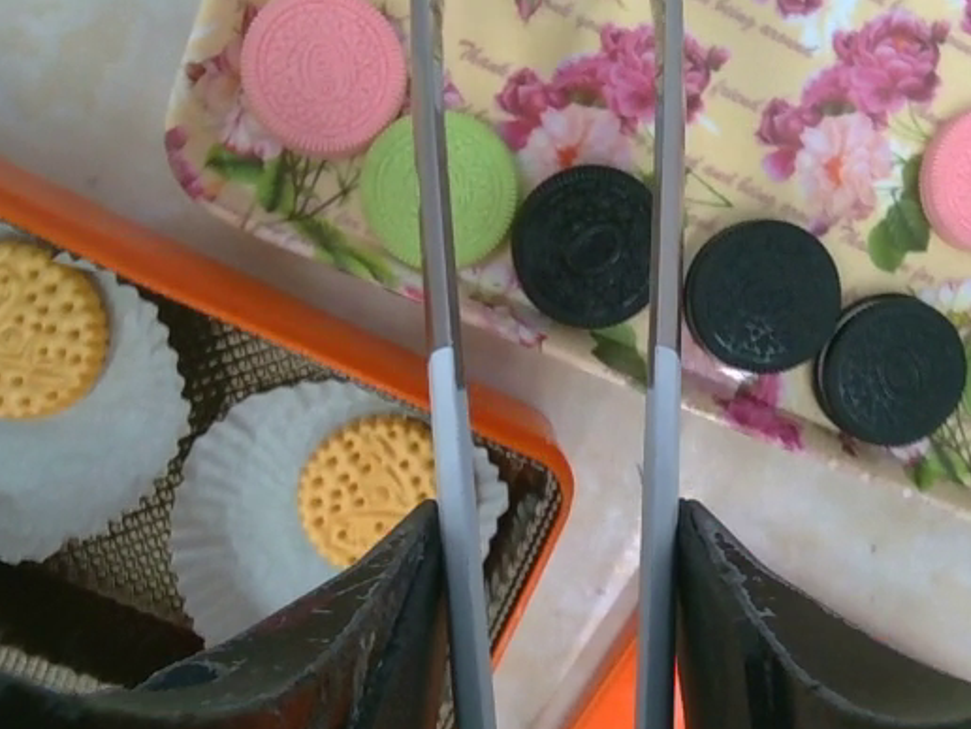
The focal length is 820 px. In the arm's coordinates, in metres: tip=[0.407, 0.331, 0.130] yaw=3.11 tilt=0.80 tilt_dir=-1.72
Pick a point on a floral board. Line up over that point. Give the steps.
Floral board: at (843, 61)
Going straight down, the gripper lands at: (545, 476)
Gap right in the picture ≈ 0.092 m
Gap up in the picture ≈ 0.117 m
Picture right, in the arm's axes = (cos(yaw), sin(yaw)) = (cos(3.11), sin(3.11)) = (-1.000, 0.032)
Picture up, in the arm's axes = (-sin(yaw), cos(yaw)) = (-0.032, -1.000)
Move = gap right × picture right + gap up × picture up = 0.092 × (-1.000, 0.032) + 0.117 × (-0.032, -1.000) = (-0.096, -0.114) m
Goal = tip + move = (0.407, 0.331) + (-0.096, -0.114) = (0.311, 0.217) m
Length of the move = √((-0.096)² + (-0.114)²) = 0.149 m
Lined up already (within 0.02 m)? 0.149 ≥ 0.02, so no
